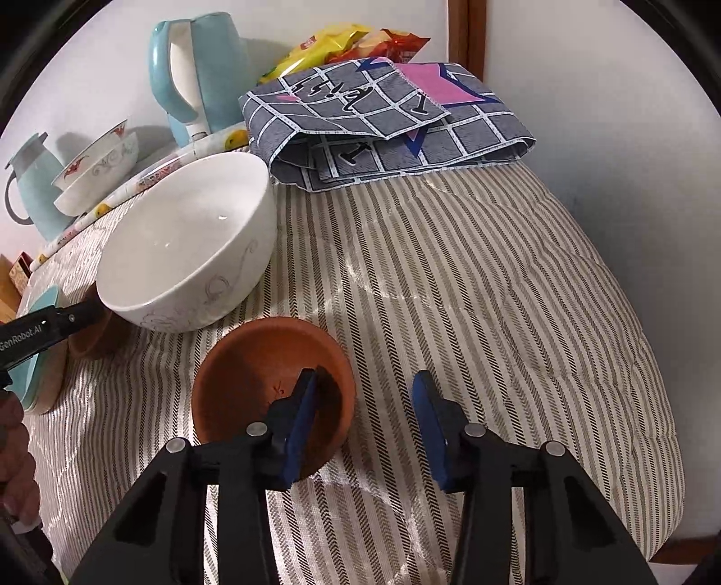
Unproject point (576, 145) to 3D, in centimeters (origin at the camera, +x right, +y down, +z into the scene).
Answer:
(27.3, -20.9, 23.5)

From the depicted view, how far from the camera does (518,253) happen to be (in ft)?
0.532

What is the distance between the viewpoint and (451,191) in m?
0.200

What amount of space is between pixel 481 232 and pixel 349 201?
98mm

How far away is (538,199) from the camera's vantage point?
0.194 metres

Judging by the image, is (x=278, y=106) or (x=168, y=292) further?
(x=278, y=106)

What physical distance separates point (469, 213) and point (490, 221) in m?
0.017

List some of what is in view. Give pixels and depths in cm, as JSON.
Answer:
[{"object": "white bowl", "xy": [189, 243], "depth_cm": 16.3}, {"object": "folded grey checked cloth", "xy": [388, 122], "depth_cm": 20.8}]

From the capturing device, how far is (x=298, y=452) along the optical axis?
0.249 feet

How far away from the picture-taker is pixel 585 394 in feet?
0.366

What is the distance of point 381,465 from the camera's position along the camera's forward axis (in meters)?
0.107

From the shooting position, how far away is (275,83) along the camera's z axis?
0.220m

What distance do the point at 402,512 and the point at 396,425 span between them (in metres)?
0.041

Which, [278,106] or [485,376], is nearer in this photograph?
[485,376]

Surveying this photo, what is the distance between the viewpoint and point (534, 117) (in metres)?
0.286

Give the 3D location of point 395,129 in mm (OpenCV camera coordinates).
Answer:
(25, -153, 203)

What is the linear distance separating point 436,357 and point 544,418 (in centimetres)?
6.6

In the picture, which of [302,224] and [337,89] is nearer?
[302,224]
